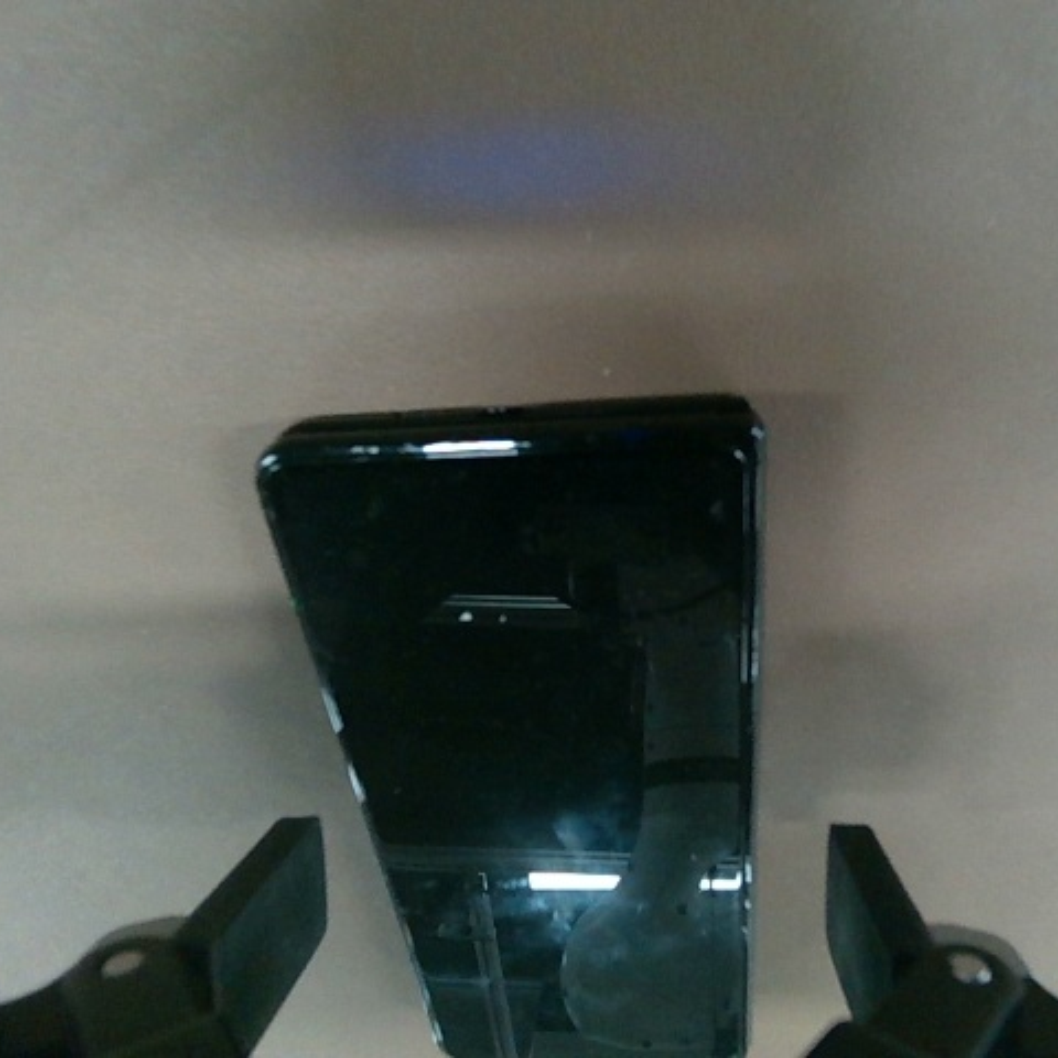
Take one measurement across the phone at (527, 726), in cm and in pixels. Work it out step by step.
Actual span ≈ 7.0 cm
Opposite edges: (331, 726), (754, 726)
Span in the image = 754 − 331 = 423 px
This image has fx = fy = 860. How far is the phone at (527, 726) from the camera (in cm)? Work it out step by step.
Depth = focal length × actual span / span in the image = 860 × 7.0 / 423 = 14.2 cm
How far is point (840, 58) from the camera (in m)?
0.099
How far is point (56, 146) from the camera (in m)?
0.103
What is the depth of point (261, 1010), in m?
0.125
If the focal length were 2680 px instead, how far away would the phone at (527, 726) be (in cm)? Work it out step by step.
Depth = focal length × actual span / span in the image = 2680 × 7.0 / 423 = 44.3 cm
